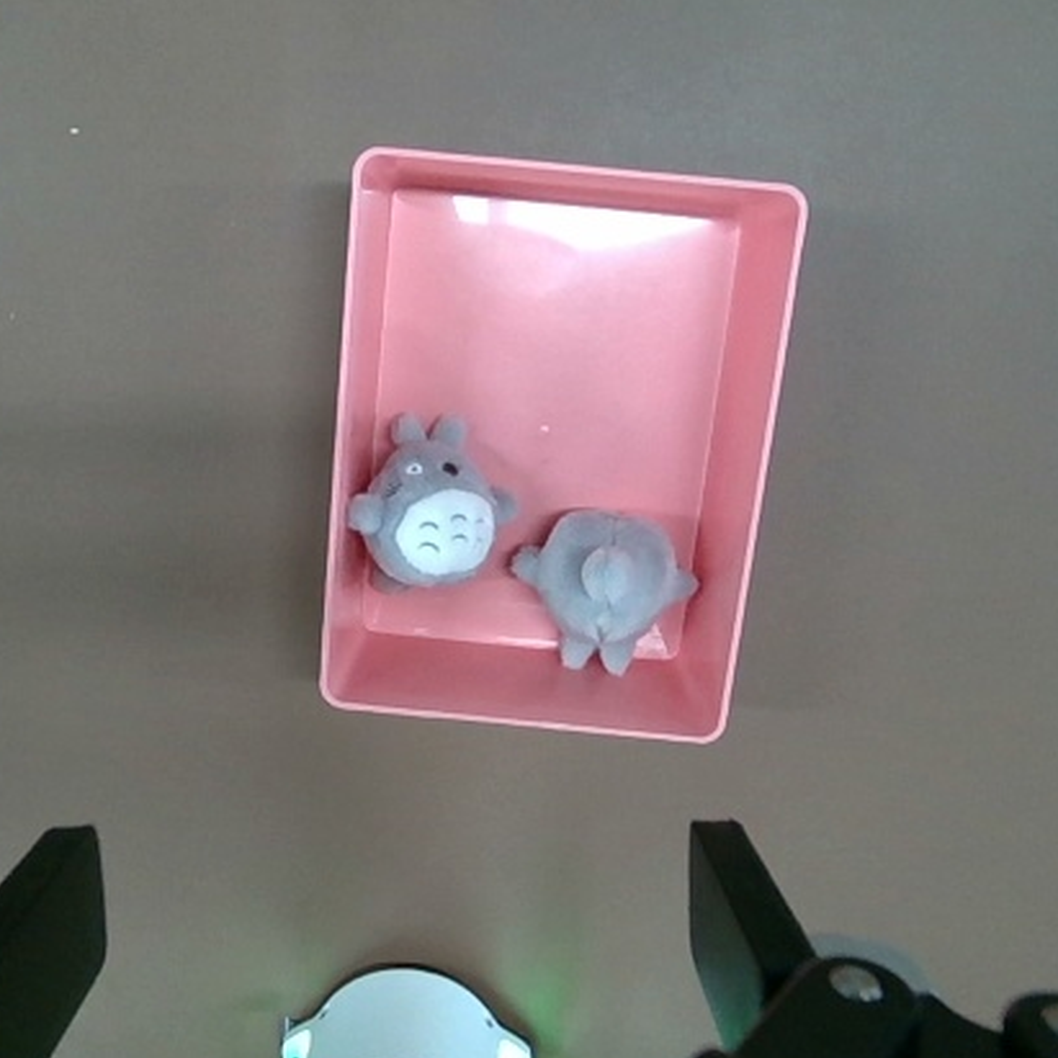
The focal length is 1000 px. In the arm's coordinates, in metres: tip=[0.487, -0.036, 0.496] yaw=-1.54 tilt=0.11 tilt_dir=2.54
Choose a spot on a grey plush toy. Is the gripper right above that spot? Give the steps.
Grey plush toy: pixel (606, 577)
Spot straight below the gripper: (485, 415)
Gap right in the image ≈ 0.071 m
Gap up in the image ≈ -0.083 m
Image right, in the arm's axes = (cos(yaw), sin(yaw)) = (cos(-1.54), sin(-1.54)) = (0.031, -1.000)
Image up, in the arm's axes = (-sin(yaw), cos(yaw)) = (1.000, 0.031)
Move = gap right × image right + gap up × image up = 0.071 × (0.031, -1.000) + (-0.083) × (1.000, 0.031) = (-0.081, -0.074) m
Goal = tip + move = (0.487, -0.036) + (-0.081, -0.074) = (0.406, -0.110) m
Distance to move = √((-0.081)² + (-0.074)²) = 0.110 m
Lined up (within 0.02 m)? 0.110 ≥ 0.02, so no
